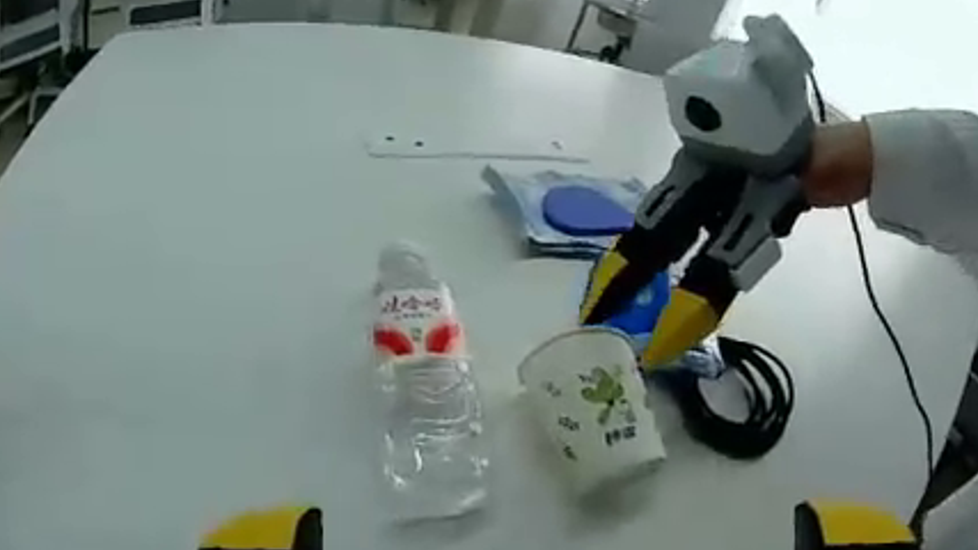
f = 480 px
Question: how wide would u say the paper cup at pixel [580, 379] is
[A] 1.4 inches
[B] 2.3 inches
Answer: [B] 2.3 inches

